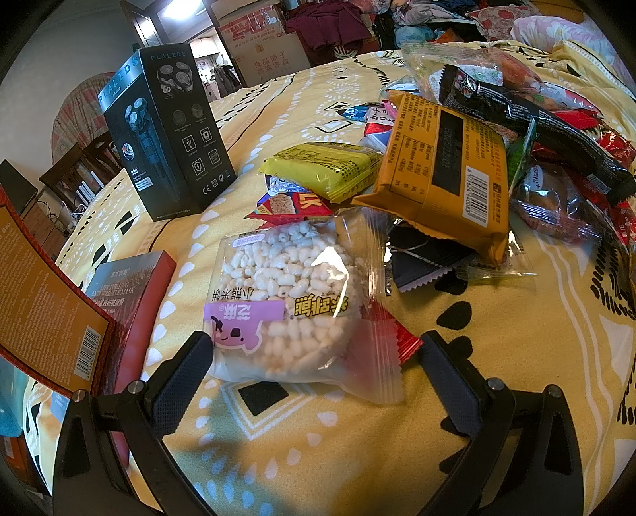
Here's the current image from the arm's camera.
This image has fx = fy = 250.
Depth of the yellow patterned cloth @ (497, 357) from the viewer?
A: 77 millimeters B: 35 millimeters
A
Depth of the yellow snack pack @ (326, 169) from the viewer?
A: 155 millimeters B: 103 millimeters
A
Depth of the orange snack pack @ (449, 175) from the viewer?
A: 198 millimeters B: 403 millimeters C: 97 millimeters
C
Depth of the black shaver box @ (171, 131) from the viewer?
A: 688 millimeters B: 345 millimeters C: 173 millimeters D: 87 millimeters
C
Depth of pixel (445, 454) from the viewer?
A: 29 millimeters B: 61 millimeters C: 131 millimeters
B
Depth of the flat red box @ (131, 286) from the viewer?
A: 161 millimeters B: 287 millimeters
A
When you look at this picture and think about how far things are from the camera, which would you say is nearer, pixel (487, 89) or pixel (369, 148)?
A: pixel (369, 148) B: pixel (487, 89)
B
